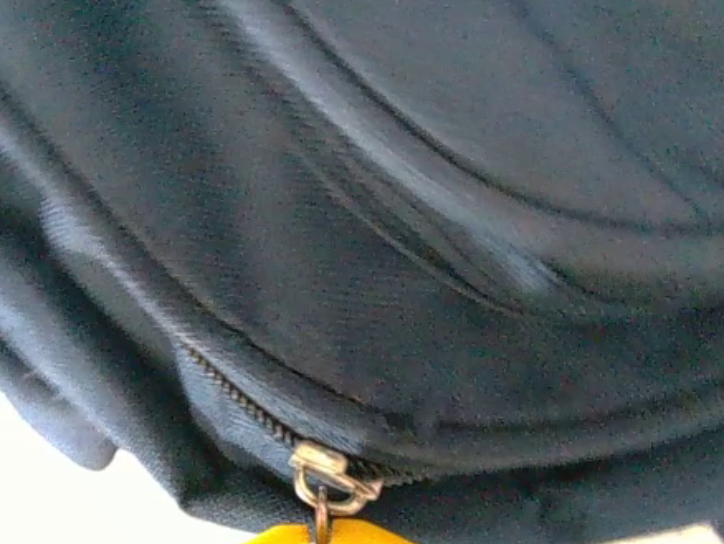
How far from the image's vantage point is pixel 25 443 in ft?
0.731

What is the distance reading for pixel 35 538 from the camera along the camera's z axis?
21.7 cm

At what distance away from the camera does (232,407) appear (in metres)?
0.097

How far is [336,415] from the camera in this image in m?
0.094

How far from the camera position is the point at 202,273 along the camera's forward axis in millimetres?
95

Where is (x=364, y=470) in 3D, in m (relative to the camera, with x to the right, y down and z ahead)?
(0.000, 0.030, 0.096)

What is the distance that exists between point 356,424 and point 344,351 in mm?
11

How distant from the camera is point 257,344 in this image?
0.310 feet

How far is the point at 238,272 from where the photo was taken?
0.097m

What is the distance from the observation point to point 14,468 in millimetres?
222

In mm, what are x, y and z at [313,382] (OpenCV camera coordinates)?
(-7, 17, 95)

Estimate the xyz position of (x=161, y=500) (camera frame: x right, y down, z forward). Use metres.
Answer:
(-0.070, 0.079, 0.214)

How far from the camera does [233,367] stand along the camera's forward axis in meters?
0.093

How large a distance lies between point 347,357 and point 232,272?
0.022m
